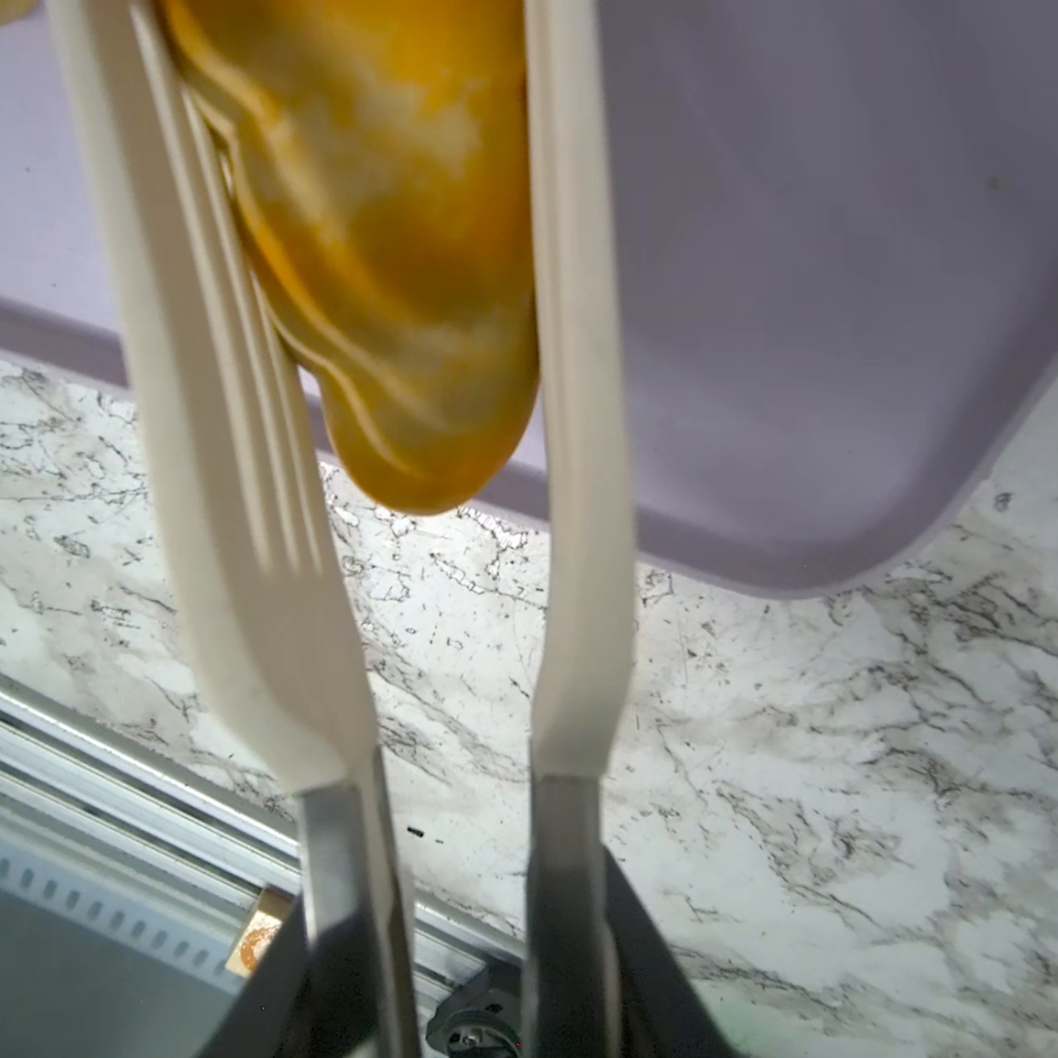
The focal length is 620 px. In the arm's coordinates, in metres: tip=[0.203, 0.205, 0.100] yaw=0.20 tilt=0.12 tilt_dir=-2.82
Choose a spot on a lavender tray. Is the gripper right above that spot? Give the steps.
Lavender tray: at (954, 286)
Going straight down, the gripper lands at: (504, 561)
Gap right in the picture ≈ 0.091 m
Gap up in the picture ≈ 0.071 m
Picture right, in the arm's axes = (cos(yaw), sin(yaw)) = (cos(0.20), sin(0.20)) = (0.980, 0.199)
Picture up, in the arm's axes = (-sin(yaw), cos(yaw)) = (-0.199, 0.980)
Move = gap right × picture right + gap up × picture up = 0.091 × (0.980, 0.199) + 0.071 × (-0.199, 0.980) = (0.075, 0.088) m
New position = tip + move = (0.203, 0.205) + (0.075, 0.088) = (0.278, 0.293) m
Length of the move = √(0.075² + 0.088²) = 0.116 m
Lined up (within 0.02 m)? 0.116 ≥ 0.02, so no
